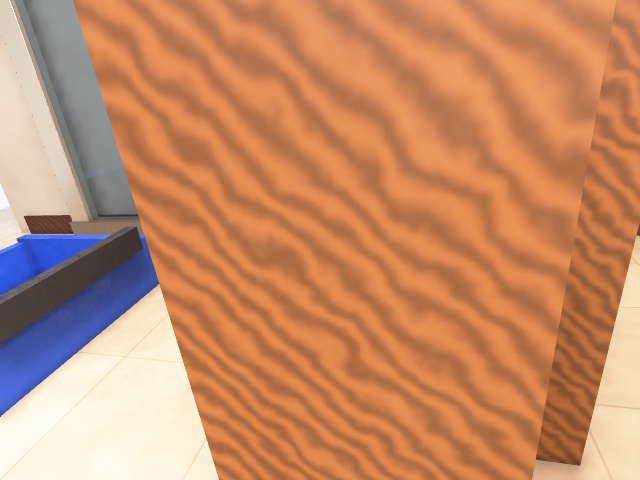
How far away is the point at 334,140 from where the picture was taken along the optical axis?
286mm

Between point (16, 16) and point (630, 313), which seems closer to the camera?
point (630, 313)

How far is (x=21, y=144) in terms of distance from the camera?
238.9cm

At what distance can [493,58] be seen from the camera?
241 mm

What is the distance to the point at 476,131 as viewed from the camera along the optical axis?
0.26 metres

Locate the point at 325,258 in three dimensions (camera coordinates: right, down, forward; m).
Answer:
(0.005, 0.016, 0.329)

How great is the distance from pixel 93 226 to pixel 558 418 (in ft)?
8.09

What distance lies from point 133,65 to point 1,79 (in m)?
2.70

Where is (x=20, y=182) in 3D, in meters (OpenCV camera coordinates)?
(-1.961, -0.377, 2.517)

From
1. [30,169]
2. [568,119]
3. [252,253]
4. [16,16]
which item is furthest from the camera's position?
[30,169]

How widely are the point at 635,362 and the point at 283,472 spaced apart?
1091 millimetres

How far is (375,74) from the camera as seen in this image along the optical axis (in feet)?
0.86

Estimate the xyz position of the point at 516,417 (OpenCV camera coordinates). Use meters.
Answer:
(0.178, 0.161, 0.349)

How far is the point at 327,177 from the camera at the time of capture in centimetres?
29.9

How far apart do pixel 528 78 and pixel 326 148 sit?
0.455ft

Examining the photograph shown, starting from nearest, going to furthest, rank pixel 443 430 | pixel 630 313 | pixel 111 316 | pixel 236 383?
pixel 443 430
pixel 236 383
pixel 630 313
pixel 111 316

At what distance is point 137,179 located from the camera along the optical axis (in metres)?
0.34

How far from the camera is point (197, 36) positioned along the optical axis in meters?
0.28

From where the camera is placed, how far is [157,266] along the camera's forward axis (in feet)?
1.24

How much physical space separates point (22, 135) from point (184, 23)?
9.017 feet

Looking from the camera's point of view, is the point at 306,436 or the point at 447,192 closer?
the point at 447,192

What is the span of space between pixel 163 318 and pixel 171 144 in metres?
1.34
